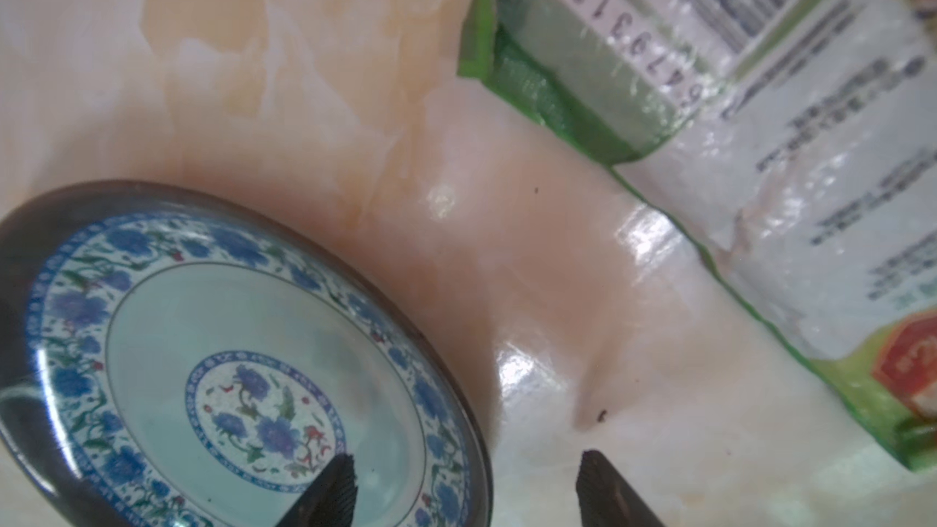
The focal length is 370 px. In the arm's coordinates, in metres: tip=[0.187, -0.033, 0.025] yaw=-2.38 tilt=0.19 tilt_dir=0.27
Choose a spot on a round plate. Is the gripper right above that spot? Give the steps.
Round plate: at (188, 356)
Going straight down, the gripper lands at: (463, 455)
Gap right in the picture ≈ -0.085 m
Gap up in the picture ≈ 0.016 m
Picture right, in the arm's axes = (cos(yaw), sin(yaw)) = (cos(-2.38), sin(-2.38)) = (-0.724, -0.690)
Picture up, in the arm's axes = (-sin(yaw), cos(yaw)) = (0.690, -0.724)
Move = gap right · picture right + gap up · picture up = -0.085 · (-0.724, -0.690) + 0.016 · (0.690, -0.724) = (0.073, 0.047) m
Target = tip + move = (0.187, -0.033) + (0.073, 0.047) = (0.260, 0.014) m
Length of the move = √(0.073² + 0.047²) = 0.087 m
Lined up (within 0.02 m)? 0.087 ≥ 0.02, so no
